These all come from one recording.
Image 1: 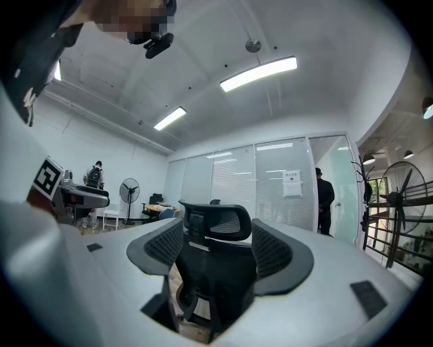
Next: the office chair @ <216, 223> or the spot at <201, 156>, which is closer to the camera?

the office chair @ <216, 223>

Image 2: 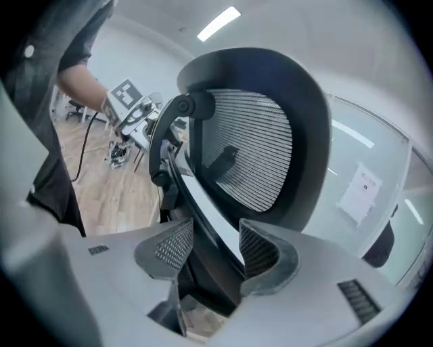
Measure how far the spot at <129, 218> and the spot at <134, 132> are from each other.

3.4ft

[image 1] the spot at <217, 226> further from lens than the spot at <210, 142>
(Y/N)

N

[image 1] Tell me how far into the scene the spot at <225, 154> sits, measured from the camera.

7.8ft

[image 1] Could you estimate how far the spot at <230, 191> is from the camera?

6.9ft

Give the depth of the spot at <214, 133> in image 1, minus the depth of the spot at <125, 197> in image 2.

5.9ft

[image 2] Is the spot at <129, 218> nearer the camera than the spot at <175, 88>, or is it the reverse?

the spot at <129, 218>

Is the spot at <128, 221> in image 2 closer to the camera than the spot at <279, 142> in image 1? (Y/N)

Y

